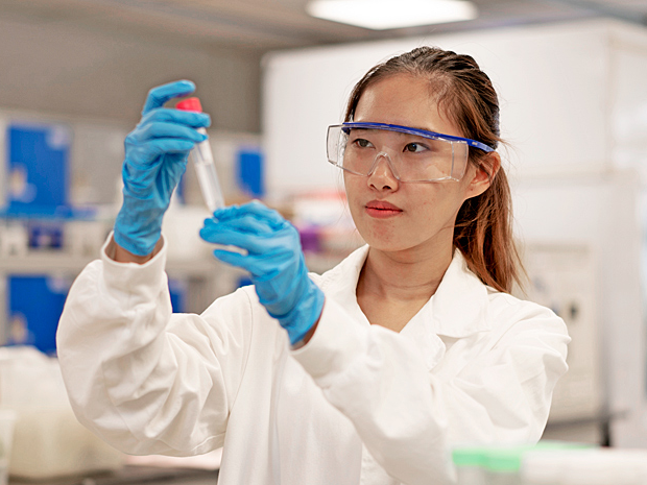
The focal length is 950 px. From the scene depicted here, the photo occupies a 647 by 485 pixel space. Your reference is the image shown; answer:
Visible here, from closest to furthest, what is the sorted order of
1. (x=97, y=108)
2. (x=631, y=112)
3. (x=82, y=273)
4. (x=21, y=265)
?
(x=82, y=273), (x=21, y=265), (x=631, y=112), (x=97, y=108)

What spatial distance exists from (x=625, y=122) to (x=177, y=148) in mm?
3520

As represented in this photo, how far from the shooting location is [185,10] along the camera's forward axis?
22.3 feet

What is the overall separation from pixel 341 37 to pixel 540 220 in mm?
3798

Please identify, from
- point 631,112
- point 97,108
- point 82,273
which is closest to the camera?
point 82,273

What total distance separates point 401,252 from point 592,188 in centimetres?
296

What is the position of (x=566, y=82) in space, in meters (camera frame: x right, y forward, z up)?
(1.10, 4.33, 0.72)

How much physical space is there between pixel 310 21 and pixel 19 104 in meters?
2.23

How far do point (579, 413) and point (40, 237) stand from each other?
2.43m

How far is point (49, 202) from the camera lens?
6.26 m

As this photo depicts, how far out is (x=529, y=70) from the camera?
445 centimetres

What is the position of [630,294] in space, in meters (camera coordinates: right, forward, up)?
(1.40, 4.38, -0.24)

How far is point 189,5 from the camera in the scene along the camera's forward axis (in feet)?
21.8

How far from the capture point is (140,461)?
2831 millimetres

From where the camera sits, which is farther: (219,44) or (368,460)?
(219,44)

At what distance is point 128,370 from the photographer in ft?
4.32

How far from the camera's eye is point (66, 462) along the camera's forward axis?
8.26ft

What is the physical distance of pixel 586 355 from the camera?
422 centimetres

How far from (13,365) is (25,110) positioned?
4403mm

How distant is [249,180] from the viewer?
7.55 metres

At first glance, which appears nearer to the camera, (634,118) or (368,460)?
(368,460)

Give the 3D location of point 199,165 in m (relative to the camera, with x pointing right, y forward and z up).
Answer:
(-0.17, 1.33, 0.11)

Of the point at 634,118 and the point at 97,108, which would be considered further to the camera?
the point at 97,108
